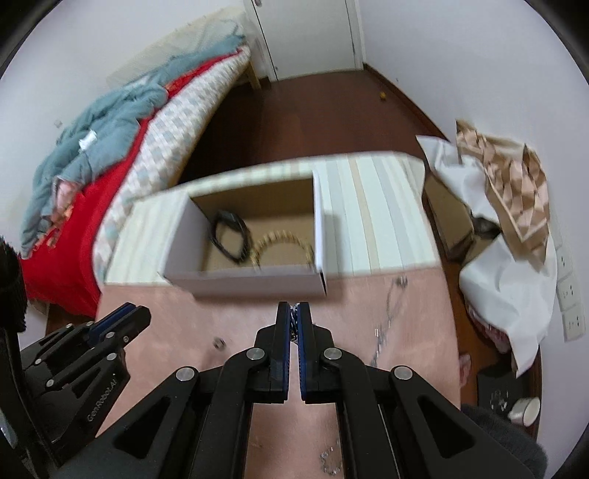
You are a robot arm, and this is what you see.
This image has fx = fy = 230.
Question: delta depth the spot at pixel (154, 78) vs the spot at pixel (486, 230)?
(1) 0.539m
(2) 0.252m
(3) 0.369m
(4) 0.788m
Answer: (4)

Question: delta depth the spot at pixel (339, 57) vs the spot at pixel (316, 132)?
(1) 0.216m
(2) 0.410m
Answer: (2)

Question: delta depth the spot at pixel (469, 294) vs the spot at pixel (443, 273)?
(1) 0.392m
(2) 0.273m
(3) 0.564m
(4) 0.190m
Answer: (2)

Question: Check whether the distance from the camera to the spot at pixel (266, 157) is below 0.45m.
(1) No
(2) Yes
Answer: (1)

Question: I'm wondering how far the spot at pixel (443, 273) is from the spot at pixel (339, 57).
(1) 1.644m
(2) 3.265m
(3) 2.317m
Answer: (3)

